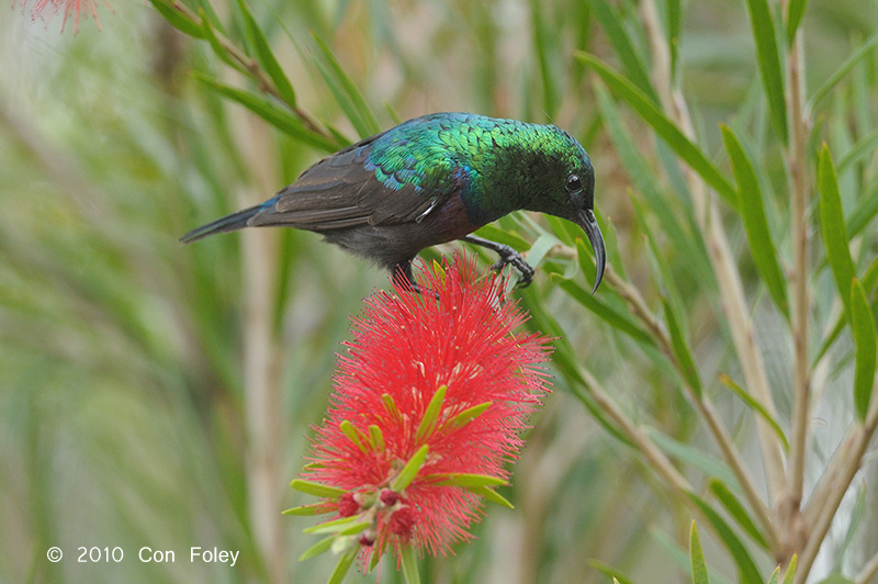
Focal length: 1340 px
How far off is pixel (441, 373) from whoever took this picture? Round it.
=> 30 cm.
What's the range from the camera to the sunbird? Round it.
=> 37 cm.
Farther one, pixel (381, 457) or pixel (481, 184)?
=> Pixel (481, 184).
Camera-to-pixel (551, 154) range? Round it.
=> 36 cm.
